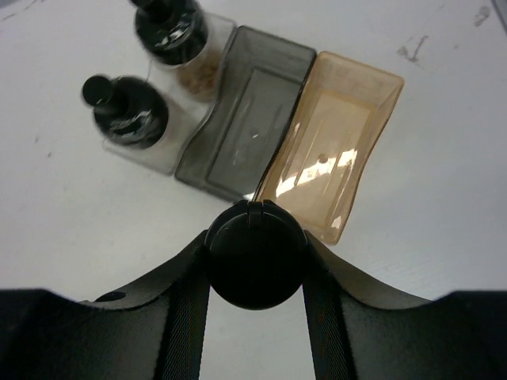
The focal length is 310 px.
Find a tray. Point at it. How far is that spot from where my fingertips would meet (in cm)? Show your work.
Where the fingertips would meet: pixel (256, 232), depth: about 14.9 cm
Tray: pixel (227, 156), depth: about 35.2 cm
Ahead = object depth - fingertip depth = 35.2 - 14.9 = 20.3 cm
Right of the fingertips: about -3.5 cm
Down from the fingertips: about -6.1 cm
Straight-line distance = sqrt(ahead^2 + right^2 + down^2) = sqrt(20.3^2 + (-3.5)^2 + (-6.1)^2) = 21.5 cm
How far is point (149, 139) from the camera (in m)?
0.257
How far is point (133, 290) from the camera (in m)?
0.084
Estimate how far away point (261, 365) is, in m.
0.332
